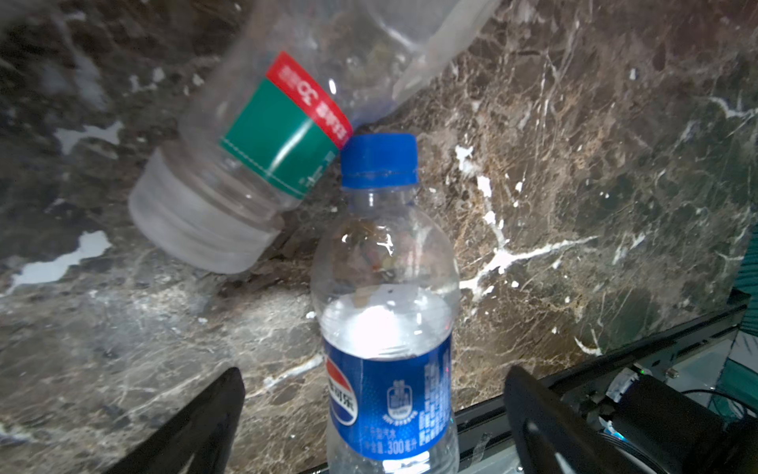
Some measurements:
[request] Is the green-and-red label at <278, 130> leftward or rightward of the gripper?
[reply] left
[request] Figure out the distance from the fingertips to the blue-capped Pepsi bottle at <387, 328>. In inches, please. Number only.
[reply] 0.8
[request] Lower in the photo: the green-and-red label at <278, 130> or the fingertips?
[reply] the fingertips
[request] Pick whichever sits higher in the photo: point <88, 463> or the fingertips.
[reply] the fingertips
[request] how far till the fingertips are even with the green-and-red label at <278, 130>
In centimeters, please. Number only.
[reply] 1.0
